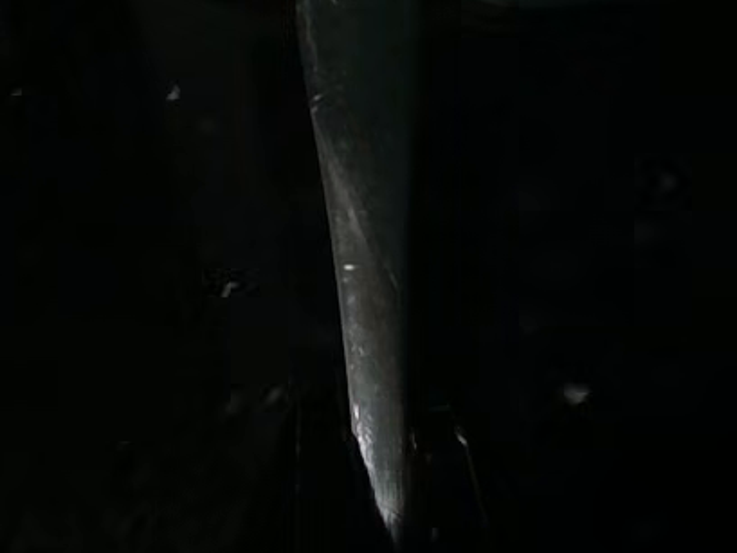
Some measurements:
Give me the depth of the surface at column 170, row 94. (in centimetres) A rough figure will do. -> It's 19 centimetres away.
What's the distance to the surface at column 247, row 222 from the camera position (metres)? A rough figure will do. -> Estimated at 0.16 metres.
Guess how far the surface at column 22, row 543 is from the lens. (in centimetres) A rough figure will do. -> It's about 11 centimetres away.
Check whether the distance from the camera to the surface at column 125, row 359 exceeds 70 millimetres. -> yes
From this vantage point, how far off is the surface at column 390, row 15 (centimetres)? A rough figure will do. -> 11 centimetres from the camera.
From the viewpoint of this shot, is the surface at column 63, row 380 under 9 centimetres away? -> no
